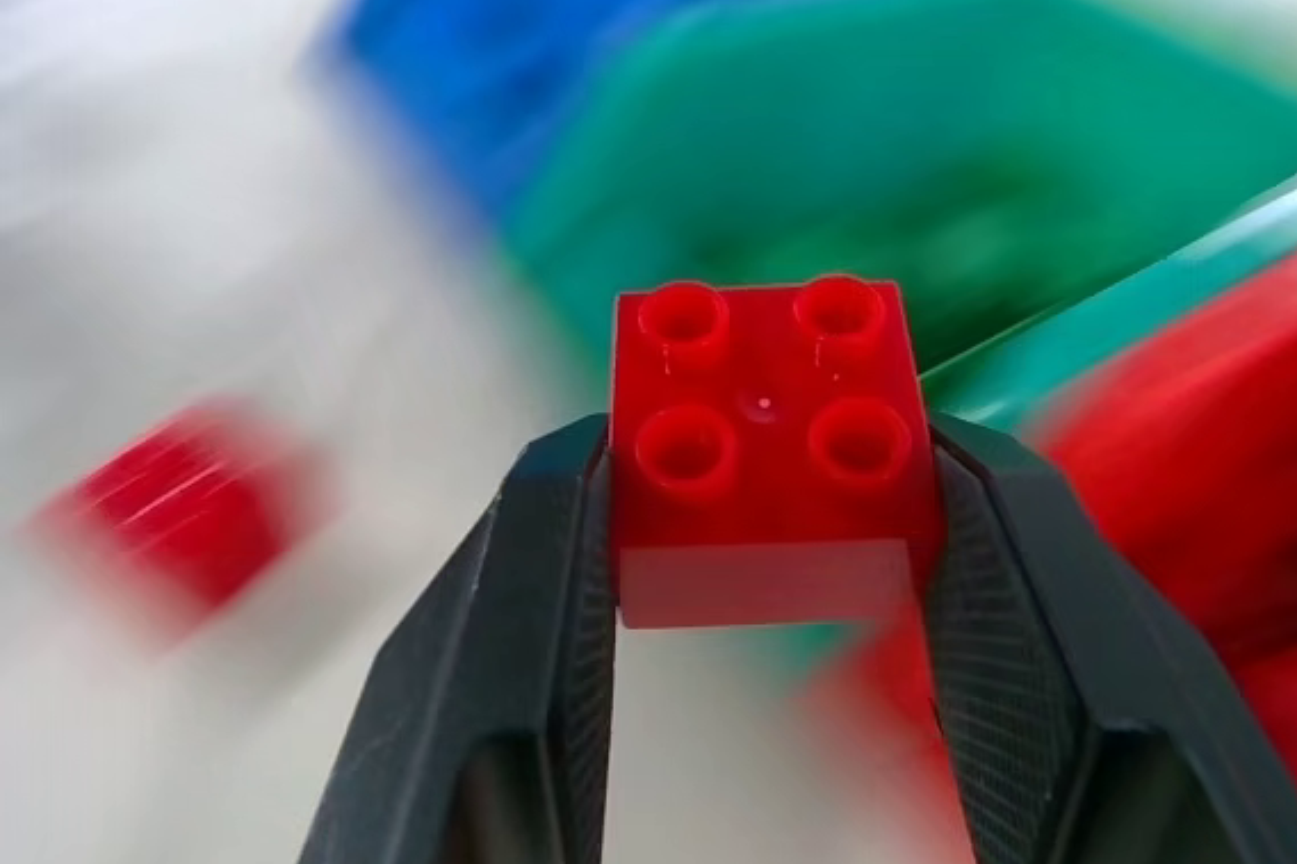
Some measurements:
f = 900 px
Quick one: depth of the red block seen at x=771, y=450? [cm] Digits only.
8.8
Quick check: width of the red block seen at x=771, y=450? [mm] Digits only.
31
